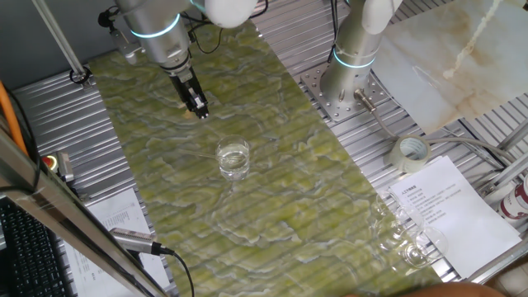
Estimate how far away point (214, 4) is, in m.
0.618
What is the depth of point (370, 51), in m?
1.070
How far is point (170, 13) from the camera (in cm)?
70.4
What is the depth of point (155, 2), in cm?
66.1
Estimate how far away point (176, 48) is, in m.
0.760
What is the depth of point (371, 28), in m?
0.986
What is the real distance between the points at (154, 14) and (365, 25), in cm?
54.8
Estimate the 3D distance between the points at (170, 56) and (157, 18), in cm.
9.3
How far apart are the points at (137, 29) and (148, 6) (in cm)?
6.0
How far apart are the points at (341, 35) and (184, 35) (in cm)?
48.5
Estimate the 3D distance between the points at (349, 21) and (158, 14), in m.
0.537
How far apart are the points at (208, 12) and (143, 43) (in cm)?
17.7
